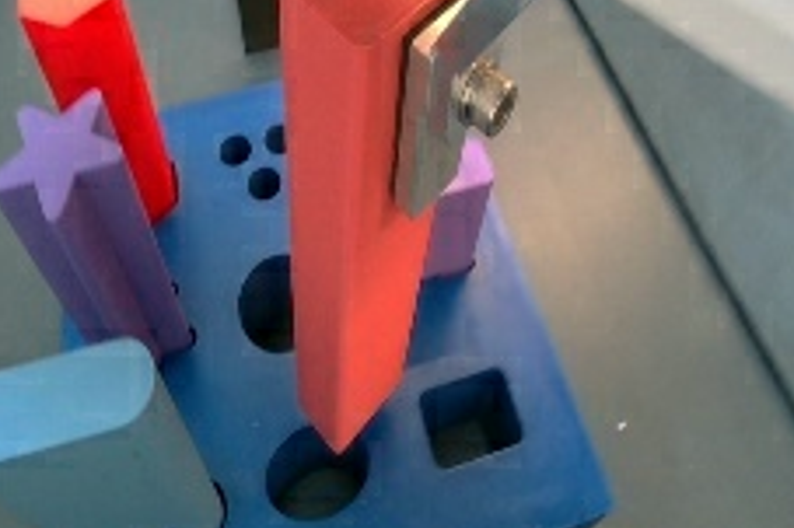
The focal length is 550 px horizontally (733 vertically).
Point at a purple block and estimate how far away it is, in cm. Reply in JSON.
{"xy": [71, 201], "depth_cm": 17.6}
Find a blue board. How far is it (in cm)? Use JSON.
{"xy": [463, 435], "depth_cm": 29.0}
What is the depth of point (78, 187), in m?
0.179
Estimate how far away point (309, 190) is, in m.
0.149
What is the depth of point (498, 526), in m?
0.226
